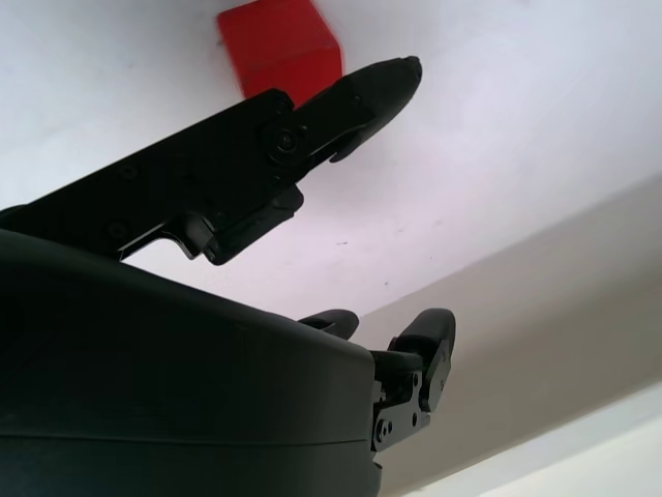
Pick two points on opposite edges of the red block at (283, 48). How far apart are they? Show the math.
Actual span ≈ 4.7 cm
Opposite edges: (234, 69), (330, 30)
Apparent span = sqrt((330 - 234)^2 + (69 - 30)^2) = 104 px
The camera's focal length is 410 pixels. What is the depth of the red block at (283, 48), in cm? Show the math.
Distance = focal length * actual span / apparent span = 410 * 4.7 / 104 = 18.5 cm
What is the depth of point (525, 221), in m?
0.50
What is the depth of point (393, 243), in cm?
42.8
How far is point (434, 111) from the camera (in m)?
0.29
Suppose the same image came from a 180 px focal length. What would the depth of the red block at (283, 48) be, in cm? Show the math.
Distance = focal length * actual span / apparent span = 180 * 4.7 / 104 = 8.1 cm
